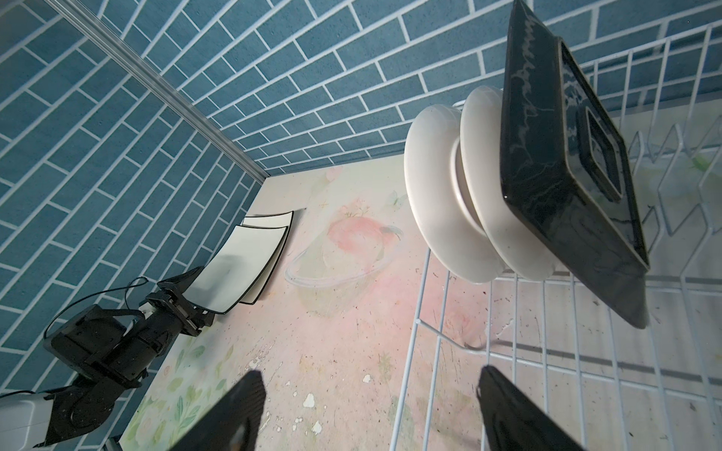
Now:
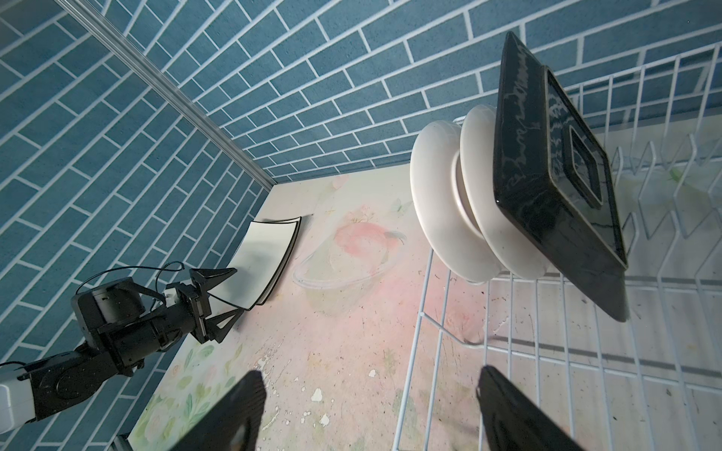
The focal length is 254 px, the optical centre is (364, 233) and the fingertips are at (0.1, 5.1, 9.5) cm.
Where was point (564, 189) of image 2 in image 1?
[582, 179]
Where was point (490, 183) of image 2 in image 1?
[497, 173]
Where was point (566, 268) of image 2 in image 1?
[578, 268]
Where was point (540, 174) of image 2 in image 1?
[555, 163]
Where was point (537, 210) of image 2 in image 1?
[550, 203]
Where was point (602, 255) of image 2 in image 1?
[621, 253]
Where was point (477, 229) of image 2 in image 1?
[479, 226]
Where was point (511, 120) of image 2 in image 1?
[520, 101]
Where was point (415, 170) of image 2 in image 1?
[410, 160]
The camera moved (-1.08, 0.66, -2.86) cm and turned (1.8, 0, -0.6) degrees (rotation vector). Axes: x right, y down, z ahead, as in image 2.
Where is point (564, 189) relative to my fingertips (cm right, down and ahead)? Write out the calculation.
In image 1: (582, 179)
Lens distortion: small
Corrected for the turn = (582, 179) rotated by (-1.8, 0, 0.6) degrees = (581, 190)
Parallax in x = 581 - 564 = 17 px
Pixels from centre = 581 - 364 = 217 px
Depth = (focal length · move right - pixels from centre · move ahead) / parallax = (254 · (-1.08) - 217 · (-2.86)) / 17 = (-274.32 - (-620.62)) / 17 = 346.3 / 17 = 20.4 cm
Right of the camera = (x - centre x) · depth / focal length = (564 - 364) · 20.4 / 254 = 16.1 cm
Down from the camera = (y - centre y) · depth / focal length = (189 - 233) · 20.4 / 254 = -3.5 cm
From the fingertips = (right, down, depth) - fingertips = (16.1, -3.5, 20.4) - (0.1, 5.1, 9.5) = (16.0, -8.6, 10.9) cm
Between the fingers? no
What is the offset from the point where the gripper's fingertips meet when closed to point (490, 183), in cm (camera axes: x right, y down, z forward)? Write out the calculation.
In image 1: (497, 173)
Lens distortion: small
Corrected for the turn = (497, 173) rotated by (-1.8, 0, 0.6) degrees = (497, 183)
Parallax in x = 497 - 490 = 7 px, too small to triangulate
Estimated depth ≈ 24.7 cm
Right of the camera ≈ 12.3 cm
Down from the camera ≈ -4.6 cm
From the fingertips = (right, down, depth) - fingertips = (12.3, -4.6, 24.7) - (0.1, 5.1, 9.5) = (12.2, -9.7, 15.2) cm
Between the fingers? no
